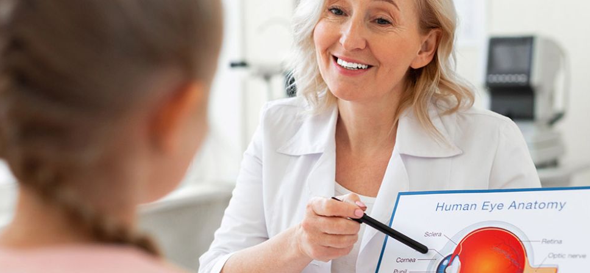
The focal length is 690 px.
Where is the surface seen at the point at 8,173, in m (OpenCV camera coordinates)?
(-0.23, 0.03, 0.56)

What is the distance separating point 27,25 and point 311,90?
1112 mm

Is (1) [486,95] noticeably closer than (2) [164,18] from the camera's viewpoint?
No

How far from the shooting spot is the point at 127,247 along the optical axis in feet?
1.84

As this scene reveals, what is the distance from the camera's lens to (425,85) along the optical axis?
59.1 inches

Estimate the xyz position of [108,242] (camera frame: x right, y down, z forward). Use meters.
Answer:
(-0.15, 0.09, 0.57)

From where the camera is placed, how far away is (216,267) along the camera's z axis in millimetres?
1398

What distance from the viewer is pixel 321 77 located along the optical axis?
158 centimetres

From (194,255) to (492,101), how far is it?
147cm

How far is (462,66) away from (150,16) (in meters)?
2.86

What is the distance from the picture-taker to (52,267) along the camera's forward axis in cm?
52

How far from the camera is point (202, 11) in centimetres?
55

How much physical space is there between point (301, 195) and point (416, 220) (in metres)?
0.36

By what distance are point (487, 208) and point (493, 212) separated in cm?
1

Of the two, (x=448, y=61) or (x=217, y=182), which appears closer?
(x=448, y=61)

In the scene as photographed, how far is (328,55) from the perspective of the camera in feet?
4.83

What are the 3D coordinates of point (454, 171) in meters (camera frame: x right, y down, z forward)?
(0.32, 0.07, 1.39)

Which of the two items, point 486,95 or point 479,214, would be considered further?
point 486,95

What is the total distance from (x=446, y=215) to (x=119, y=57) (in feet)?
2.49

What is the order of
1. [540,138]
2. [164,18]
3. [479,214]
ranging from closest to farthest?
[164,18] → [479,214] → [540,138]

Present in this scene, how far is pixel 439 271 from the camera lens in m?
1.09

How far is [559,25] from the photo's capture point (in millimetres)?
3000

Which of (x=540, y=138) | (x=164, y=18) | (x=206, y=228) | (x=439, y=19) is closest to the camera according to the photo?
(x=164, y=18)
